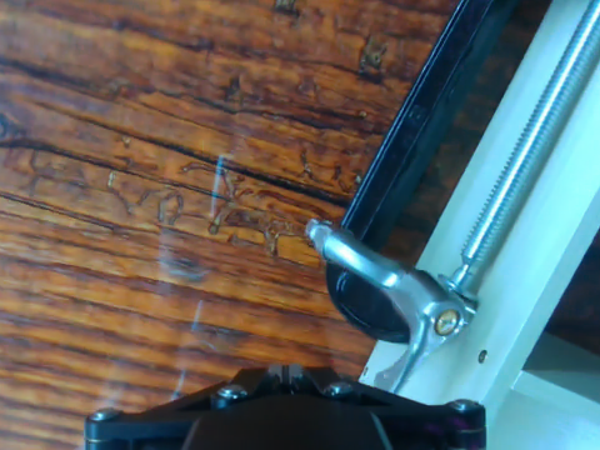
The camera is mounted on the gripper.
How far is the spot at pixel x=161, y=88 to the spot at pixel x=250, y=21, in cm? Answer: 8.2 cm
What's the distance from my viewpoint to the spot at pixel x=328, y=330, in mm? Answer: 486 mm
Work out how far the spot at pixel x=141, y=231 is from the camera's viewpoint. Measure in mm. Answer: 450 mm
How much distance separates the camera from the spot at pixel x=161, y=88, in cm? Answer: 42.1 cm
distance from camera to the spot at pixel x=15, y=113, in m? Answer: 0.419 m
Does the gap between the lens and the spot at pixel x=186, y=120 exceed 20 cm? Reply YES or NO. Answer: YES
